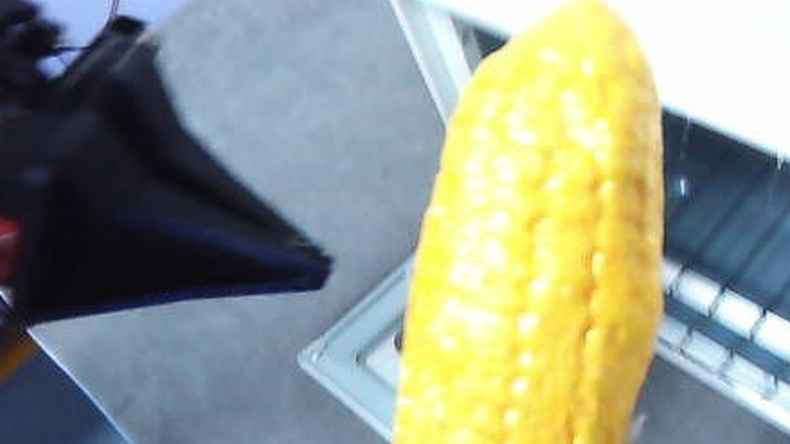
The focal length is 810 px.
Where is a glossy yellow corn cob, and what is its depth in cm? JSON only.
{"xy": [529, 355], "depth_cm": 10.0}
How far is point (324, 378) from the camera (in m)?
0.521
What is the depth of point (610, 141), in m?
0.102
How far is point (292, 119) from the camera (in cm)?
66.3
